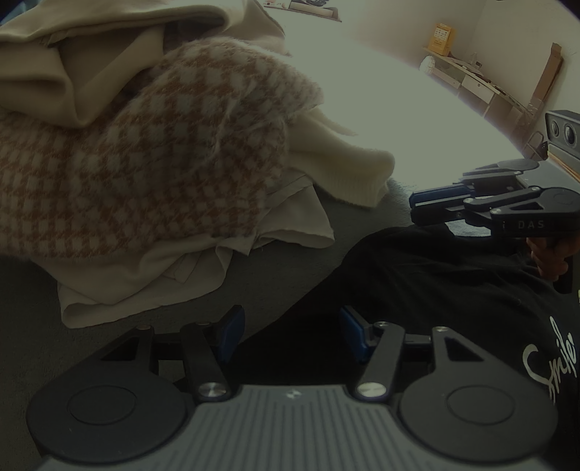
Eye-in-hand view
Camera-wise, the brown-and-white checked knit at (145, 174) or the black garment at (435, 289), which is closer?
The brown-and-white checked knit
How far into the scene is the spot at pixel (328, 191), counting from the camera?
24.2 cm
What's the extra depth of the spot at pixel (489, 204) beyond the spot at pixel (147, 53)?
6.5 cm
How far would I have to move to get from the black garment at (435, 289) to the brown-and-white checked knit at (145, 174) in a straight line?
22.5 cm
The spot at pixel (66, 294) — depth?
13.1 cm
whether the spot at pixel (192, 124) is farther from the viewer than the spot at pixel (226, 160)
No
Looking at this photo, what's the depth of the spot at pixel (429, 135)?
43.7 cm
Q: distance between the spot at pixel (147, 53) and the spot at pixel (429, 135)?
49.4 cm
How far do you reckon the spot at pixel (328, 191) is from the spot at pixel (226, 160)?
10.7 cm
